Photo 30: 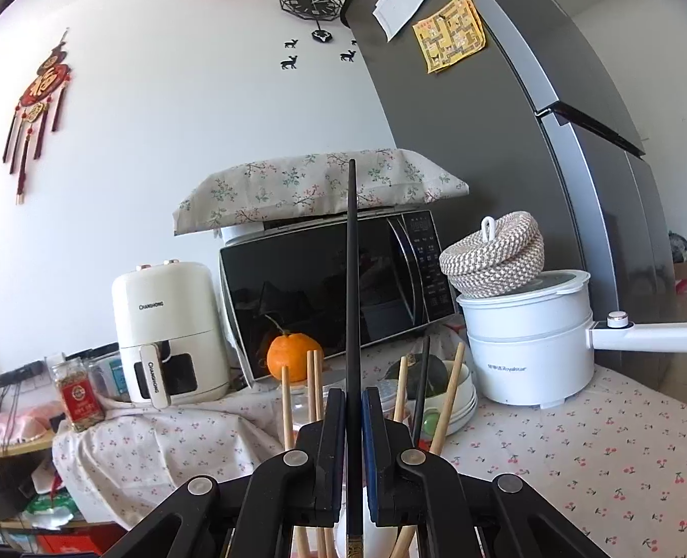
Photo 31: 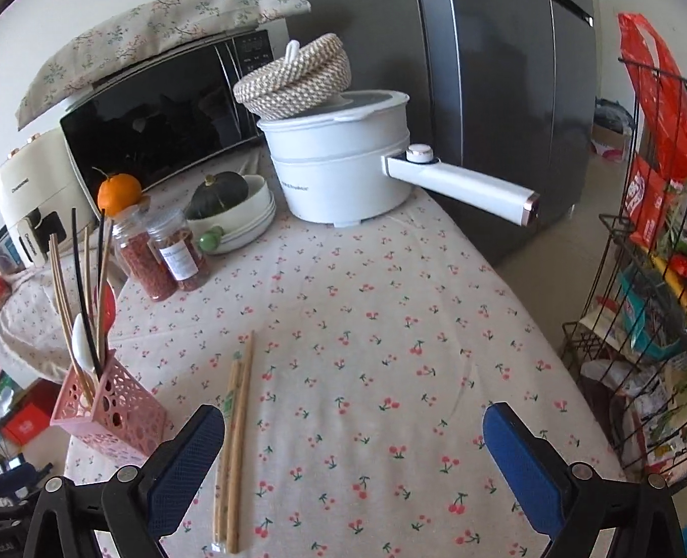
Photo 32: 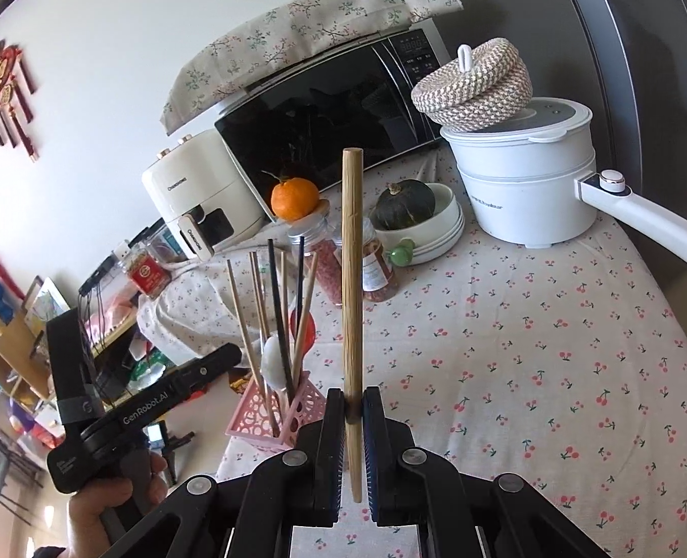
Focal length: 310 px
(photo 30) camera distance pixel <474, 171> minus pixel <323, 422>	62 centimeters
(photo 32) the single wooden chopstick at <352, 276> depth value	11 centimeters
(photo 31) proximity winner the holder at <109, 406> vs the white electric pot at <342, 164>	the holder
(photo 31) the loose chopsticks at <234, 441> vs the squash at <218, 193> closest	the loose chopsticks
